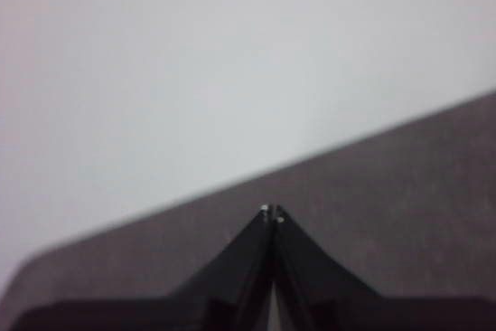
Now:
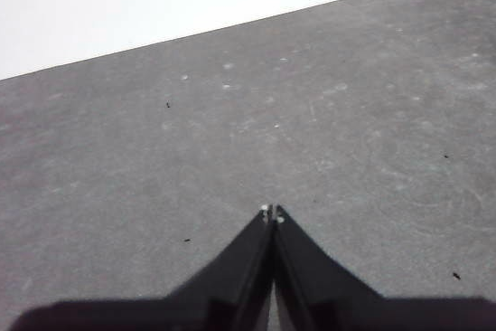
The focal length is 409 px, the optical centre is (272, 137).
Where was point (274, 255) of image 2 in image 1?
on the gripper
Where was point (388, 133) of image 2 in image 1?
hidden
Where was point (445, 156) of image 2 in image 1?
out of view
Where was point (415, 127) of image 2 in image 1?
hidden
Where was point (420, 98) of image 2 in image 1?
[444, 259]
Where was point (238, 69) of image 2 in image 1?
hidden
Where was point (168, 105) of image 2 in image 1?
hidden
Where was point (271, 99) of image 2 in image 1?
hidden
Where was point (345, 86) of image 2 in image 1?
[374, 246]
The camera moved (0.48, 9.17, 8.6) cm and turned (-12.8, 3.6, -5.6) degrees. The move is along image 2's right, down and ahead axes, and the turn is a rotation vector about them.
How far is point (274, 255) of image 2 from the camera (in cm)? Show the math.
Match in image 1: it moves with the camera, so can't triangulate
Estimated depth ≈ 11.4 cm
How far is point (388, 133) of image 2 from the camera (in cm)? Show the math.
Match in image 1: hidden, so can't triangulate
Estimated depth ≈ 38.9 cm
